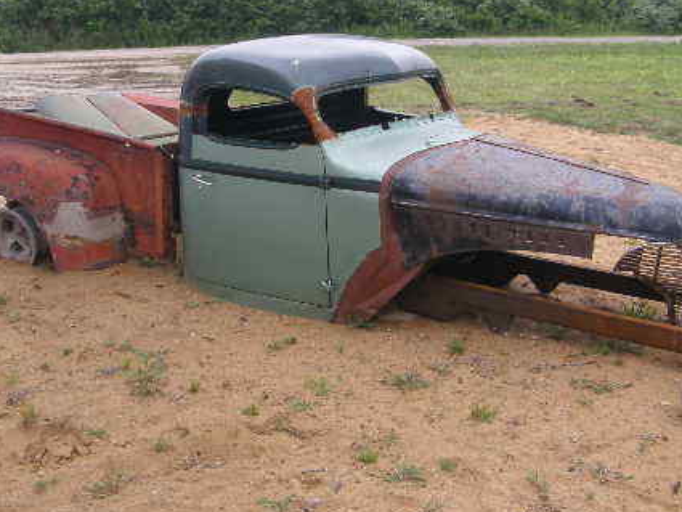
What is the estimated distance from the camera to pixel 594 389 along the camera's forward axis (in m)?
4.74

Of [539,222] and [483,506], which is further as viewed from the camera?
[539,222]

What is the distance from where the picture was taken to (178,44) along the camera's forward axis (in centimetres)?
2618

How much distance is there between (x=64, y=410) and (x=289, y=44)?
2654 mm

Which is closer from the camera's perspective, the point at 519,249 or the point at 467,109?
the point at 519,249

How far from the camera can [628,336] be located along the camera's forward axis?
4.91 metres

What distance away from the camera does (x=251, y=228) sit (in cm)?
565

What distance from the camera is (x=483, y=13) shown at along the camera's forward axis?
27272mm

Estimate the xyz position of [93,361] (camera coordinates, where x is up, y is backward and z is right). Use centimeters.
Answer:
(-61, -528, -142)

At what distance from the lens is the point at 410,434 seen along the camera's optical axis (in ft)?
14.3

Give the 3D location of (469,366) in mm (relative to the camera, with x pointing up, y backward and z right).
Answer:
(-623, -5066, 724)

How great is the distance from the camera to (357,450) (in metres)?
4.25

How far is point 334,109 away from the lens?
629cm

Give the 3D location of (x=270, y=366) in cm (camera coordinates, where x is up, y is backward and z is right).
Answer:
(-62, -511, -40)

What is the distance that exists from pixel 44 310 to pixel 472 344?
282 centimetres

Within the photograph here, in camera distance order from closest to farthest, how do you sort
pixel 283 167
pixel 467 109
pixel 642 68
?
pixel 283 167 → pixel 467 109 → pixel 642 68

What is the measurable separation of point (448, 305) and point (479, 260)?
1.50 ft

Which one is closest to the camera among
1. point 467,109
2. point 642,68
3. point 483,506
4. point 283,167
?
point 483,506

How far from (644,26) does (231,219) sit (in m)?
24.3

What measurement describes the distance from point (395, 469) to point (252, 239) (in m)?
2.07

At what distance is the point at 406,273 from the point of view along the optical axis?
5.19 metres

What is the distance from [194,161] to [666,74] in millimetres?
13509

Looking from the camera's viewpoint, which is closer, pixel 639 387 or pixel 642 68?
pixel 639 387
